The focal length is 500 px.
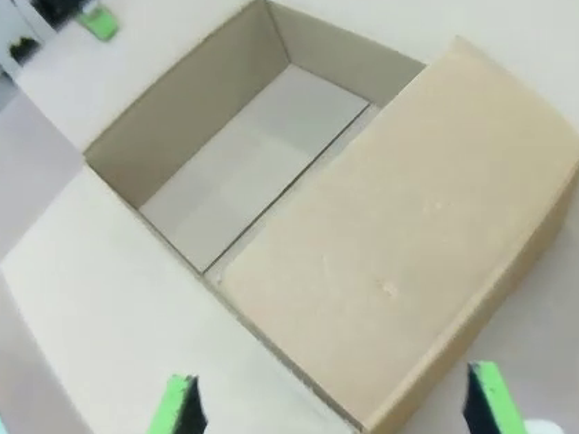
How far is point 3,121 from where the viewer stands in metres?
0.72

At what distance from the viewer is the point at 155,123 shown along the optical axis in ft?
1.56

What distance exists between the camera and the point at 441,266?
0.28 meters

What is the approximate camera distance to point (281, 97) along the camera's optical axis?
1.764 feet

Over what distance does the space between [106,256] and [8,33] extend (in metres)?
2.98

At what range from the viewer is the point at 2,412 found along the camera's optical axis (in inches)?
17.98

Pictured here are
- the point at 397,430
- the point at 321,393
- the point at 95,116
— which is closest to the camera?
the point at 321,393

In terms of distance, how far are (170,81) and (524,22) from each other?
0.32 meters

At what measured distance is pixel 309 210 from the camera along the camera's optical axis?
0.973ft

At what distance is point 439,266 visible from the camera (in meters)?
0.28

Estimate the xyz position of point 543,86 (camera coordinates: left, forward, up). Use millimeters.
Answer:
(-185, 326, 98)

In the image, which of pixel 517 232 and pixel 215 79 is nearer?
pixel 517 232

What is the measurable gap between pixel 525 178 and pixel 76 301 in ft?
1.12

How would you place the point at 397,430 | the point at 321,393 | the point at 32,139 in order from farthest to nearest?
the point at 32,139 > the point at 397,430 > the point at 321,393

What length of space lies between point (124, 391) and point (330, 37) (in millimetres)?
358

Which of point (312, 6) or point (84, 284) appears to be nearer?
point (84, 284)

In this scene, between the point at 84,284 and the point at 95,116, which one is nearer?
the point at 84,284

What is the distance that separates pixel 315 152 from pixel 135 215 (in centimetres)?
18.7

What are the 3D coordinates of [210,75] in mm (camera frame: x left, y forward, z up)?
(81, 490, 144)

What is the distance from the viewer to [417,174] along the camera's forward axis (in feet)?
0.97

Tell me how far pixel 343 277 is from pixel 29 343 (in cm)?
39.1

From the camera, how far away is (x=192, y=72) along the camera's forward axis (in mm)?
472

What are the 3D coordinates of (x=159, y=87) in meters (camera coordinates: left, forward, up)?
(0.124, 0.455, 0.124)
